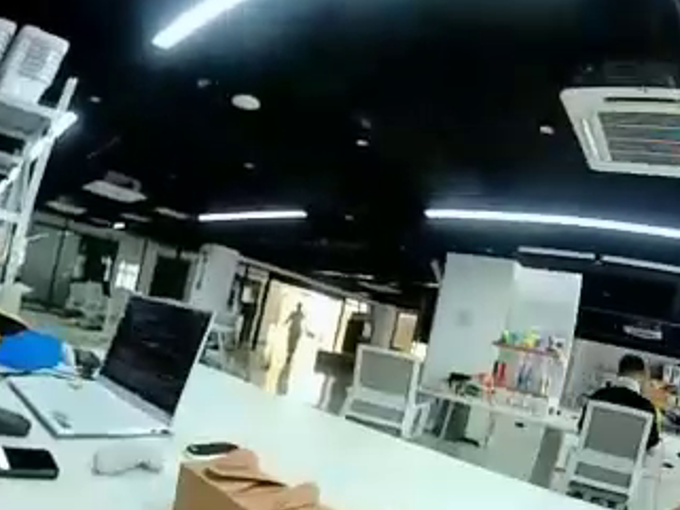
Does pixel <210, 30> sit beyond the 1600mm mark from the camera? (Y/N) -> Y
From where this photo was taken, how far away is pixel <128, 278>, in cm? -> It's roughly 509.2cm from the lens.
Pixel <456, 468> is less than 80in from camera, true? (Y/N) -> Y
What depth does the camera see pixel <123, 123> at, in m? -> The camera is 3.978m from pixel <123, 123>.
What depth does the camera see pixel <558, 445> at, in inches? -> Somewhere near 122.2in.
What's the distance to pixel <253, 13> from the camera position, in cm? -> Approximately 239.1cm.
